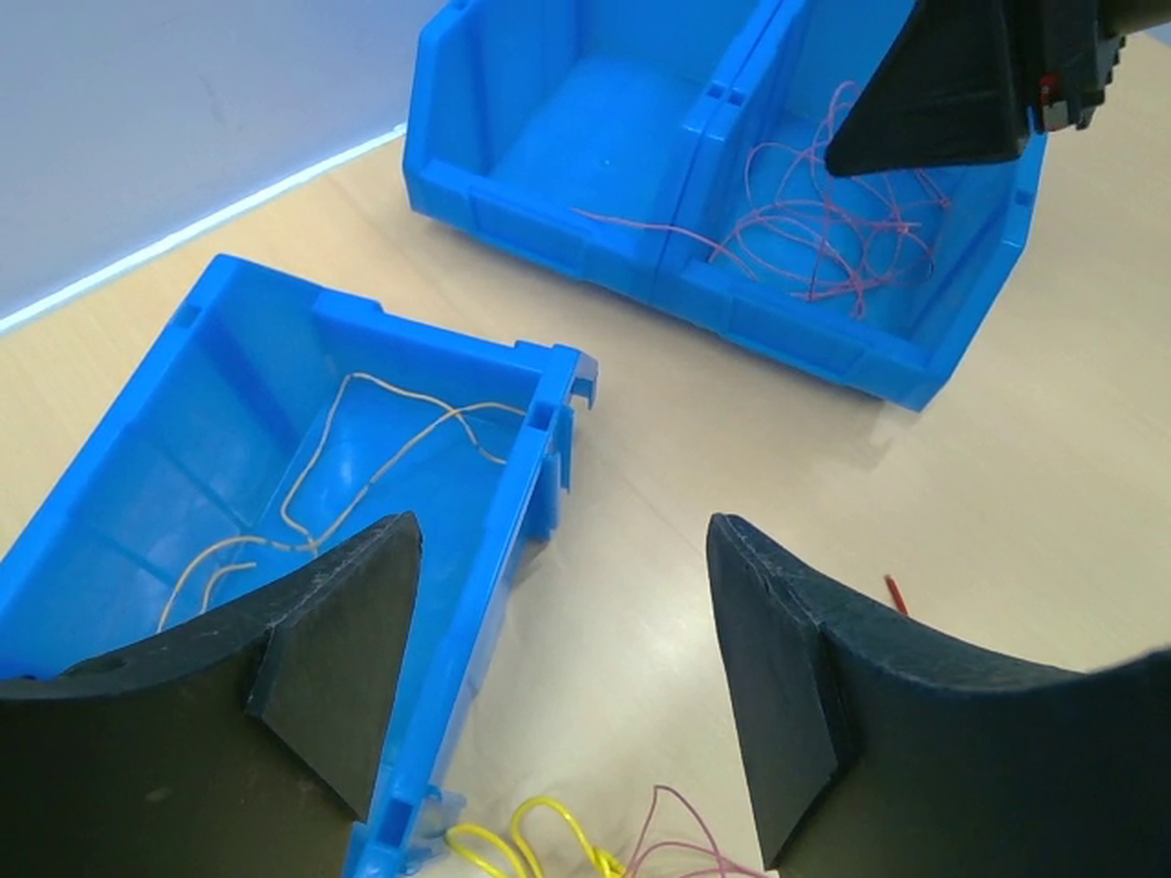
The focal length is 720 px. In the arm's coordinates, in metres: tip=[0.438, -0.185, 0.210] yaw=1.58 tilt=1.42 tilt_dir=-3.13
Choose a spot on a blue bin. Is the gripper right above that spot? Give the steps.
Blue bin: at (189, 465)
Going straight down, the gripper lands at: (566, 708)
Offset right in the image ~ -0.152 m
Offset up in the image ~ 0.077 m
Image right, in the arm's axes = (cos(yaw), sin(yaw)) = (cos(1.58), sin(1.58)) = (-0.009, 1.000)
Image up, in the arm's axes = (-sin(yaw), cos(yaw)) = (-1.000, -0.009)
Move = offset right * image right + offset up * image up = -0.152 * (-0.009, 1.000) + 0.077 * (-1.000, -0.009) = (-0.076, -0.153) m
Goal = tip + move = (0.438, -0.185) + (-0.076, -0.153) = (0.362, -0.338) m
Distance to move = sqrt((-0.076)**2 + (-0.153)**2) = 0.171 m
Lined up (within 0.02 m)? 0.171 >= 0.02, so no
